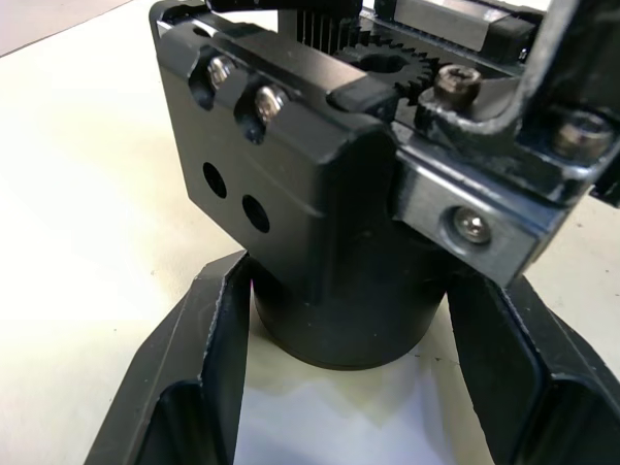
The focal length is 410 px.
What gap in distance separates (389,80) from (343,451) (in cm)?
7.0

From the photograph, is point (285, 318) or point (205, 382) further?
point (285, 318)

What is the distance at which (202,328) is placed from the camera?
0.065m

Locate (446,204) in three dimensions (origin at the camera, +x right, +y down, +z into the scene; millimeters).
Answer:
(17, -4, 53)

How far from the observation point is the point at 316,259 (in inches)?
2.22

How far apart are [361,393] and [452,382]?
0.021 metres

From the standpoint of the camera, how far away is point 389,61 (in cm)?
6.5

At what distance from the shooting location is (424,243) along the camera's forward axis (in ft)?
0.206

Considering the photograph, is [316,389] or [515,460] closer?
[515,460]

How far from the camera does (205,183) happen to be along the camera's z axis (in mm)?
68

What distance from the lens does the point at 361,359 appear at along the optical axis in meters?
0.084

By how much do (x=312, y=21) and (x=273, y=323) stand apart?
58 mm

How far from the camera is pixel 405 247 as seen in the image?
0.204ft

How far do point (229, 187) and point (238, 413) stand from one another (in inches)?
1.59

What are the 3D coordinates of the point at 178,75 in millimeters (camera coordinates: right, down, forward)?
(-20, -24, 62)

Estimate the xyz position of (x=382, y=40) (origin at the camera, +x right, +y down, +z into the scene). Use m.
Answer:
(0.012, -0.032, 0.068)

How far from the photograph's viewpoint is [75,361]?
9.0cm

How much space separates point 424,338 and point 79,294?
0.085m

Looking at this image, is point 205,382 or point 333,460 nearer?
point 205,382

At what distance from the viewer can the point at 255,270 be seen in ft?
0.274

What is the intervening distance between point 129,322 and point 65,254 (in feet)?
0.101
